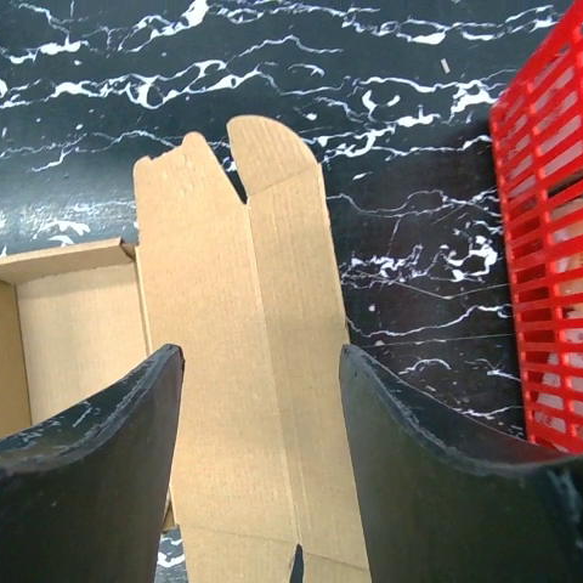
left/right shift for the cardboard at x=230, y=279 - 1.8 centimetres left.
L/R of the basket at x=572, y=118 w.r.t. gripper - Right.
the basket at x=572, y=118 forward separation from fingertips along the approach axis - 17.6 centimetres.
